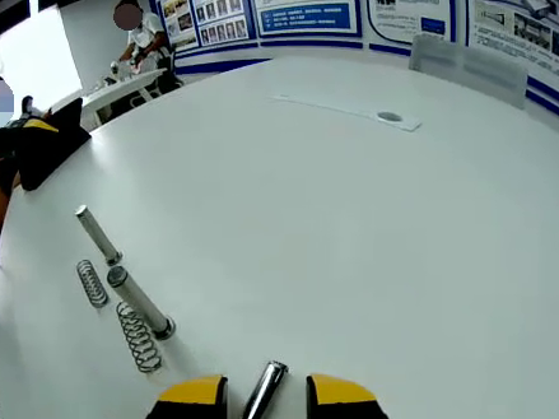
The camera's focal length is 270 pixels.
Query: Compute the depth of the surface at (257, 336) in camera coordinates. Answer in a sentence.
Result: It's about 13.8cm away.
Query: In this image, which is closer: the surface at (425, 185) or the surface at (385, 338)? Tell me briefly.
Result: Looks like the surface at (385, 338).
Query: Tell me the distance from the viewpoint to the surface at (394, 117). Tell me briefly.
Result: Roughly 37.7cm from the viewpoint.
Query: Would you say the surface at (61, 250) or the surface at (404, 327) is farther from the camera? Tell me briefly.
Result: The surface at (61, 250).
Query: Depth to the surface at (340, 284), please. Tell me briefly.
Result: Around 16.0cm.
